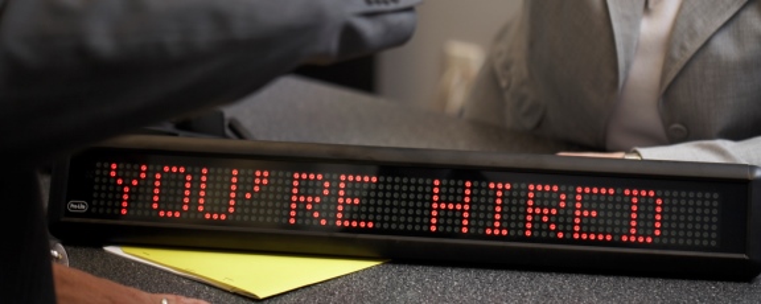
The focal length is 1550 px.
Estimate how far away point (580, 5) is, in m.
1.810
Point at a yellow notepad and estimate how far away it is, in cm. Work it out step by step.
Pixel: (249, 270)
Edges: (106, 249), (381, 262)
Size in pixels = √((381 - 106)² + (262 - 249)²) = 275 px
Actual size ≈ 26.0 cm
Depth = focal length · actual size / size in pixels = 1550 · 26.0 / 275 = 146.5 cm
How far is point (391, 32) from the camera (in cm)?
110.5
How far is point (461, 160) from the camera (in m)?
1.481
